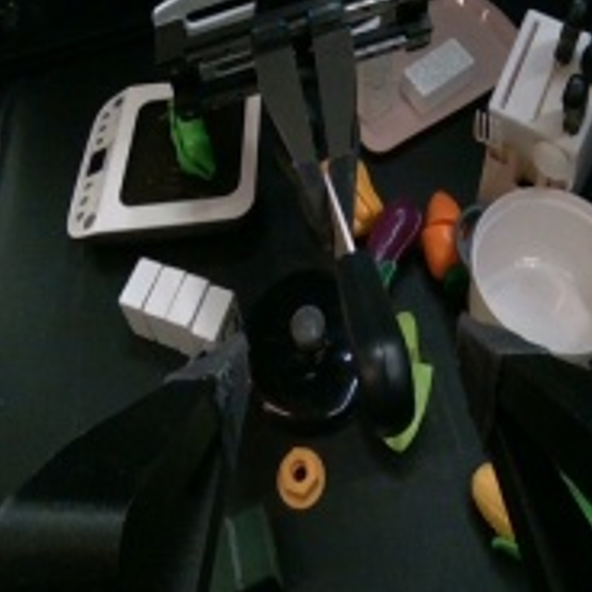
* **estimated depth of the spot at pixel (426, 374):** 36.6cm.
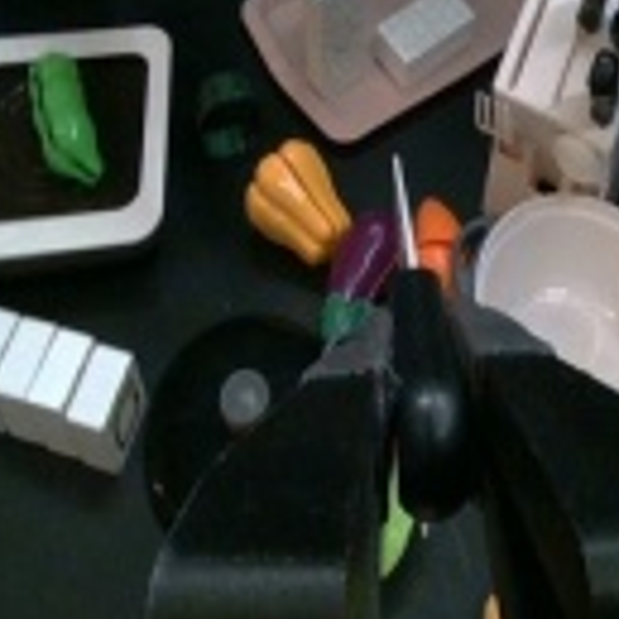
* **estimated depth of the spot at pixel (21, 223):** 46.1cm.
